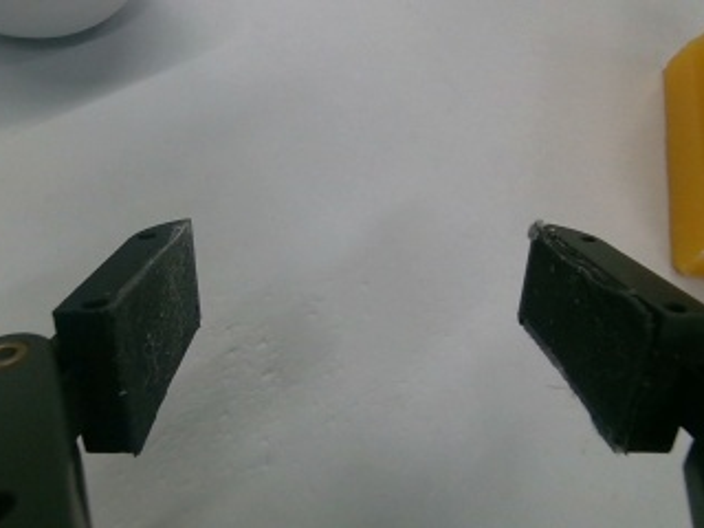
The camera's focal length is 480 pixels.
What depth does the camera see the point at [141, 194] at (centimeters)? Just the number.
15.3
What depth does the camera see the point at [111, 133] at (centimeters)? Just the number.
16.1
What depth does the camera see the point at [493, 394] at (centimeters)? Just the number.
14.7
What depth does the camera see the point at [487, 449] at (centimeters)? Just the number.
14.0
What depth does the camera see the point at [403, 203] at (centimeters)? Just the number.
16.9
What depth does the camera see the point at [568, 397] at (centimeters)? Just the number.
15.1
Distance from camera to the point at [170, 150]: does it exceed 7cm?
Yes
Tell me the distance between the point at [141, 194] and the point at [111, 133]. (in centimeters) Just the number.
2.8
